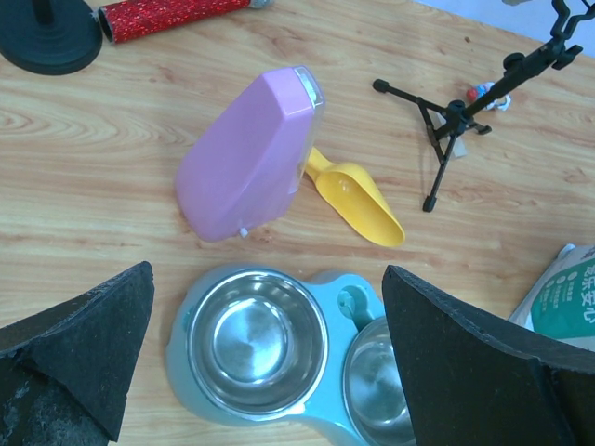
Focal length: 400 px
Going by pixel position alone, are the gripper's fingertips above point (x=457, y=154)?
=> No.
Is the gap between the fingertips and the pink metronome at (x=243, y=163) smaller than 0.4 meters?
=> yes
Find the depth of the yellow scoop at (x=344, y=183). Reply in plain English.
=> Depth: 0.46 meters.
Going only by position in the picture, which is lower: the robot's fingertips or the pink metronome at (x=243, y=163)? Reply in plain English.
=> In the picture, the robot's fingertips appear lower than the pink metronome at (x=243, y=163).
